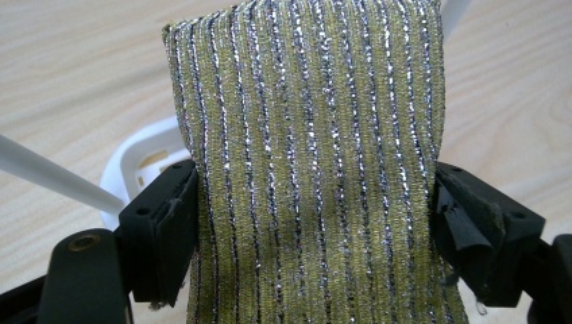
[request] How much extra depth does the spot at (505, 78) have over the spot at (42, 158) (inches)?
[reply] 4.0 inches.
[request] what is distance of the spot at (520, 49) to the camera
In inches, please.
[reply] 7.6 inches.
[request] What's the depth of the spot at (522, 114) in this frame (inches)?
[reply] 6.9 inches.
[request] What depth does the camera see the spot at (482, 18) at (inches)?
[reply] 8.0 inches.
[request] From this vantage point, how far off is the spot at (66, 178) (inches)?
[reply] 3.6 inches.
